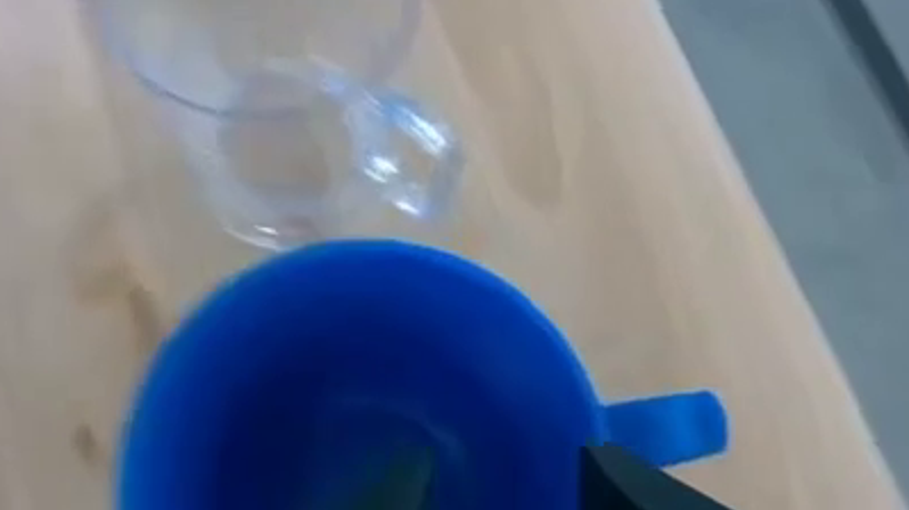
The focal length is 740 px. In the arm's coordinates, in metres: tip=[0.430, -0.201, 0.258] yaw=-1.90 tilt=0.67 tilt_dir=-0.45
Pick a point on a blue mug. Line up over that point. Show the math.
Blue mug: at (363, 349)
Where the gripper would land: (490, 498)
Offset right in the image ≈ -0.026 m
Offset up in the image ≈ 0.031 m
Image right, in the arm's axes = (cos(yaw), sin(yaw)) = (cos(-1.90), sin(-1.90)) = (-0.323, -0.946)
Image up, in the arm's axes = (-sin(yaw), cos(yaw)) = (0.946, -0.323)
Move = offset right * image right + offset up * image up = -0.026 * (-0.323, -0.946) + 0.031 * (0.946, -0.323) = (0.038, 0.015) m
Goal = tip + move = (0.430, -0.201) + (0.038, 0.015) = (0.468, -0.186) m
Length of the move = sqrt(0.038^2 + 0.015^2) = 0.041 m
Lined up before the move (within 0.02 m)? 0.041 >= 0.02, so no
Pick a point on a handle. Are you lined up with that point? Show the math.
Handle: at (415, 160)
Where the gripper would land: (490, 498)
Offset right in the image ≈ -0.014 m
Offset up in the image ≈ 0.117 m
Image right, in the arm's axes = (cos(yaw), sin(yaw)) = (cos(-1.90), sin(-1.90)) = (-0.323, -0.946)
Image up, in the arm's axes = (-sin(yaw), cos(yaw)) = (0.946, -0.323)
Move = offset right * image right + offset up * image up = -0.014 * (-0.323, -0.946) + 0.117 * (0.946, -0.323) = (0.115, -0.025) m
Goal = tip + move = (0.430, -0.201) + (0.115, -0.025) = (0.545, -0.226) m
Length of the move = sqrt(0.115^2 + (-0.025)^2) = 0.118 m
Lined up (within 0.02 m)? 0.118 >= 0.02, so no
